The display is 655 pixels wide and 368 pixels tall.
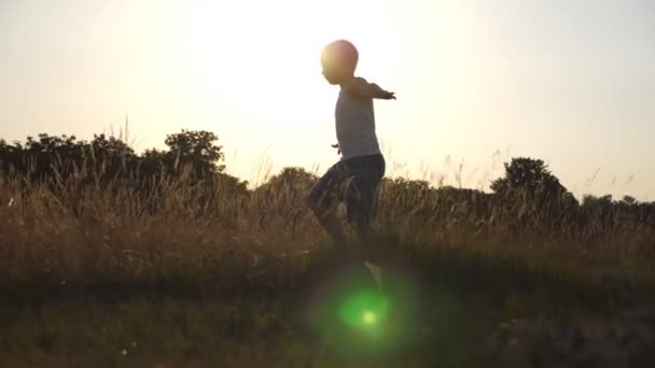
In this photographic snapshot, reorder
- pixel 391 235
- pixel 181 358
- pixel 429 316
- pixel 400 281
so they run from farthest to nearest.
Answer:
1. pixel 391 235
2. pixel 400 281
3. pixel 429 316
4. pixel 181 358

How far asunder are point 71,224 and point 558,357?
525cm

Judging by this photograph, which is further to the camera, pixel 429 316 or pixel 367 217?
pixel 367 217

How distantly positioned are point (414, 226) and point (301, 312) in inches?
126

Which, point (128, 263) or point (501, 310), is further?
point (128, 263)

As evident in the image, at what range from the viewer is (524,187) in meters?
9.74

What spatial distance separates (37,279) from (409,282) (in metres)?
3.10

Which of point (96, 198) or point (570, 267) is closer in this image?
point (570, 267)

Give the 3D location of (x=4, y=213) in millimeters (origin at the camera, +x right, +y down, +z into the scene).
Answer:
(-3211, 295, 7719)

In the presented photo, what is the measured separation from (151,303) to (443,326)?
2.09 meters

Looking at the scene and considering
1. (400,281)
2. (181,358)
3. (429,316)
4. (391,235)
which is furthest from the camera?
(391,235)

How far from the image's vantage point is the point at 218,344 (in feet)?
14.8

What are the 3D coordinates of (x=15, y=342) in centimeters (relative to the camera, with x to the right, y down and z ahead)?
(-182, 93, 452)

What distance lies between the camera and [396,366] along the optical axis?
407 centimetres

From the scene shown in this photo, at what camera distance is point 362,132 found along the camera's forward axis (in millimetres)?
7227

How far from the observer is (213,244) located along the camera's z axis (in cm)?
732

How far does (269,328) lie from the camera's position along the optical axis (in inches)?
197

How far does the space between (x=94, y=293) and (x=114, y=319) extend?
1.31 m

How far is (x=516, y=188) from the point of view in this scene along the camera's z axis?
9836 millimetres

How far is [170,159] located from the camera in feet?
68.8

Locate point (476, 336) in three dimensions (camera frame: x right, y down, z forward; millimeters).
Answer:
(894, 913, 4648)

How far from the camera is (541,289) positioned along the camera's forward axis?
5.72m

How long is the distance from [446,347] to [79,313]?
97.9 inches
